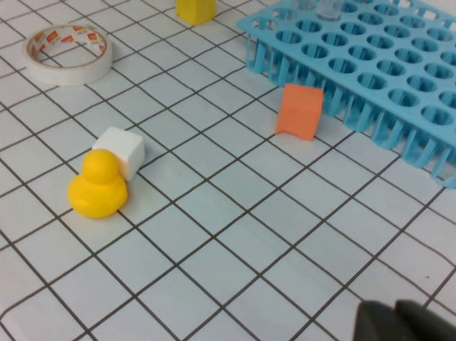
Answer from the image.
teleop here, will the yellow duck near (97, 192) fit between the pads at 9.6cm open?

yes

